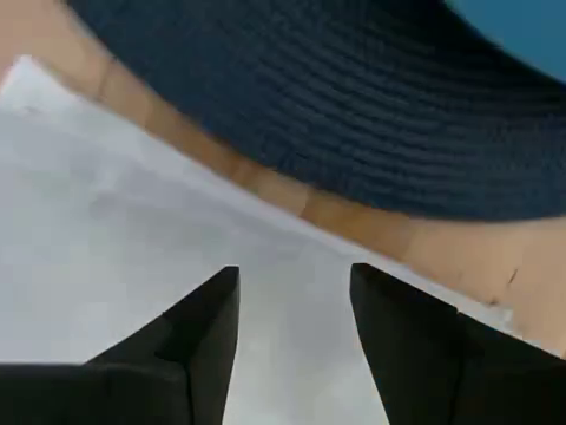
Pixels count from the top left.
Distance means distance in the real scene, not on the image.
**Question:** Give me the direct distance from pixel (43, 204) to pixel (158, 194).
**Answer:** approximately 40mm

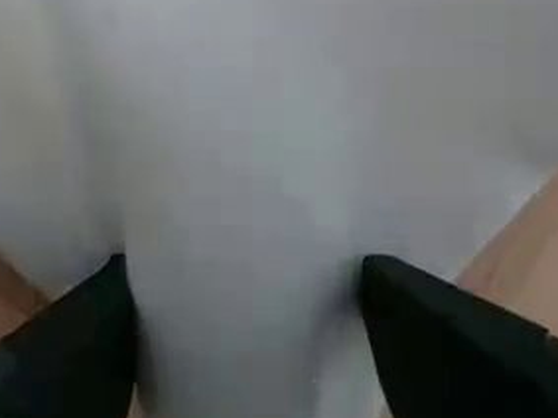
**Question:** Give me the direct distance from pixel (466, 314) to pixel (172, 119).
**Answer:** approximately 53mm

